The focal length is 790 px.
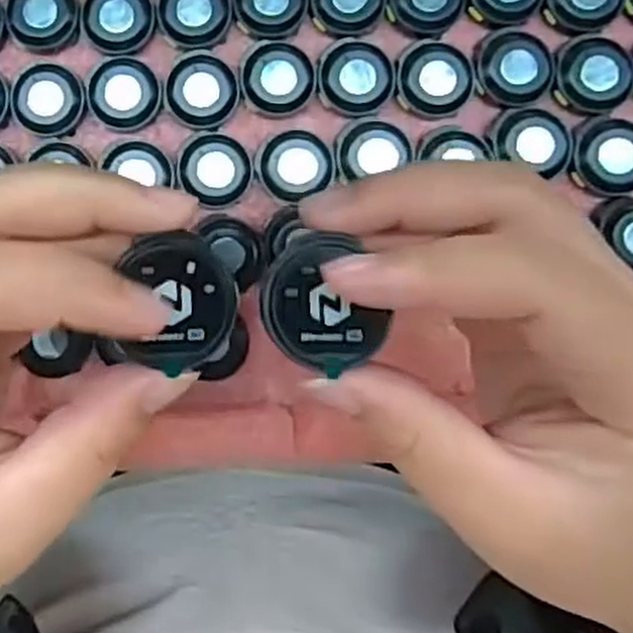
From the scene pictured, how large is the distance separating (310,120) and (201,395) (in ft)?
0.383

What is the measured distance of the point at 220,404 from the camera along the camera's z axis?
0.312 m

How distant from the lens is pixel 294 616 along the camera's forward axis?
0.335 metres

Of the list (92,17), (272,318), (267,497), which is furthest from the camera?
(267,497)

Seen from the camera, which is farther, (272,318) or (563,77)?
(563,77)

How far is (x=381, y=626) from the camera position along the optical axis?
341 millimetres

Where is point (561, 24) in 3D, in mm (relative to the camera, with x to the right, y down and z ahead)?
(95, -115, 313)

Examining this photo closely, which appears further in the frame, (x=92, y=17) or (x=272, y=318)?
(x=92, y=17)

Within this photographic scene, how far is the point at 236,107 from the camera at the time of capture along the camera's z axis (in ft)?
0.993

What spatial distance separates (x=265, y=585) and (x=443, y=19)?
232mm

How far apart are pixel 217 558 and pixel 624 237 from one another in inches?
7.93

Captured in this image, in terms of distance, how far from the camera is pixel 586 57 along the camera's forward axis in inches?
12.26

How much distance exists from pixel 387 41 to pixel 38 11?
13.9 cm

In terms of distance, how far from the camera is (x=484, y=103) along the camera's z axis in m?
0.319

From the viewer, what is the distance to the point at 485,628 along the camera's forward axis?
28.8 centimetres

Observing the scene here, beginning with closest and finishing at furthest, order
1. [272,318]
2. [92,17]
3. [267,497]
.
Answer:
[272,318]
[92,17]
[267,497]

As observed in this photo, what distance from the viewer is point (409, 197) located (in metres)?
0.183

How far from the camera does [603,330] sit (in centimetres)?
18.5

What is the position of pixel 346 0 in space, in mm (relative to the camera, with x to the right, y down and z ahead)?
(12, -123, 296)

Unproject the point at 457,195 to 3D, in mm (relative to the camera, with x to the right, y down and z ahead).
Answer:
(31, -28, 183)

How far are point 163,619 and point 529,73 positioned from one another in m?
0.255
